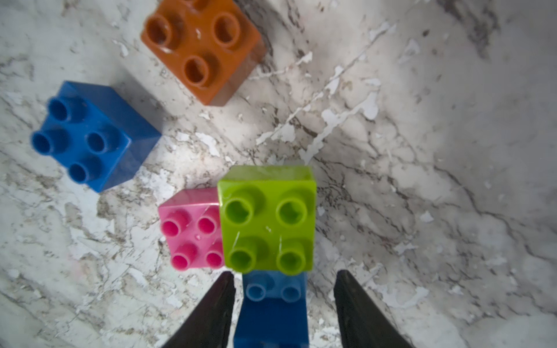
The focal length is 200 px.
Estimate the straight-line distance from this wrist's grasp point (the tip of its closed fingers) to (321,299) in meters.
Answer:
0.04

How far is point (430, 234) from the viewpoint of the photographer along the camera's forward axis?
0.10 metres

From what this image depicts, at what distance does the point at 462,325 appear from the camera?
11.9 cm

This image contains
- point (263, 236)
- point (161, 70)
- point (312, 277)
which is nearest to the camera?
point (263, 236)

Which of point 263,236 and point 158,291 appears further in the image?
point 158,291

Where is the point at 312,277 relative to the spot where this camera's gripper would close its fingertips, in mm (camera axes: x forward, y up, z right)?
(20, -7, 19)

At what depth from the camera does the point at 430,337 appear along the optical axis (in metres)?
0.12

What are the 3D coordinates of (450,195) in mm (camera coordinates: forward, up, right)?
(98, -11, 86)

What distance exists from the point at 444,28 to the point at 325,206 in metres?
0.09

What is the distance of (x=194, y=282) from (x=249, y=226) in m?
0.08

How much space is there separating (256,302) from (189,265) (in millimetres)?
35

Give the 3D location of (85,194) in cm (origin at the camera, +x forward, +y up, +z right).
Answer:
(10.8, -1.1, -10.8)

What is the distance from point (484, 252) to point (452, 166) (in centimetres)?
5.2

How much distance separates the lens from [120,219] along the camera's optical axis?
0.366ft

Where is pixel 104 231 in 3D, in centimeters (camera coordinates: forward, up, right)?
(11.4, -3.2, -10.3)

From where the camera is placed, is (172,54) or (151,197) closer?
(172,54)

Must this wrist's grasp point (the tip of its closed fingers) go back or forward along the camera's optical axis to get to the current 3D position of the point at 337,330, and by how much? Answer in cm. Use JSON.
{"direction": "forward", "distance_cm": 3.0}

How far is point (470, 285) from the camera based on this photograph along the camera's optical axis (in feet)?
0.36

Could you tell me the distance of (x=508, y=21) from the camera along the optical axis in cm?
7.8

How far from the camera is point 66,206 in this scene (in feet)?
0.36

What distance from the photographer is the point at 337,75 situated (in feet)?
0.28

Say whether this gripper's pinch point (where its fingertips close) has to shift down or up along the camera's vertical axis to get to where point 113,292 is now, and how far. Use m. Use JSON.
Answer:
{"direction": "down", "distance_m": 0.022}

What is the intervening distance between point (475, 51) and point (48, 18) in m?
0.18

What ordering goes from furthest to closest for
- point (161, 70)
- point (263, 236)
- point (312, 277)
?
point (312, 277) > point (161, 70) > point (263, 236)

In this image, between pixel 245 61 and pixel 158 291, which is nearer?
pixel 245 61

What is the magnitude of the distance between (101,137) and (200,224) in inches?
2.01

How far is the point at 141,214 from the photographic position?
0.11m
